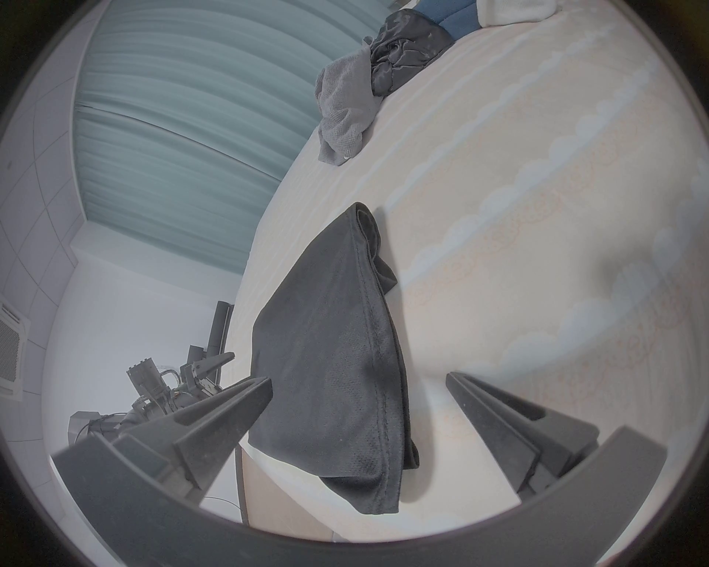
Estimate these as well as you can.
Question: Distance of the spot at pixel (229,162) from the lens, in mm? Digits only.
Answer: 1211

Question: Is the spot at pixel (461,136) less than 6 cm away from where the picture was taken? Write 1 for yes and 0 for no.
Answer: 0

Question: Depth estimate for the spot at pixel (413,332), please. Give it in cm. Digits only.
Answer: 11.1

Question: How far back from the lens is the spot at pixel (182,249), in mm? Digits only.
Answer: 1875

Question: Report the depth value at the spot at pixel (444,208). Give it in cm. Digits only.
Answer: 11.8

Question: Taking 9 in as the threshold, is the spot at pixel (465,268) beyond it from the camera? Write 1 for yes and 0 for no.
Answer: 0

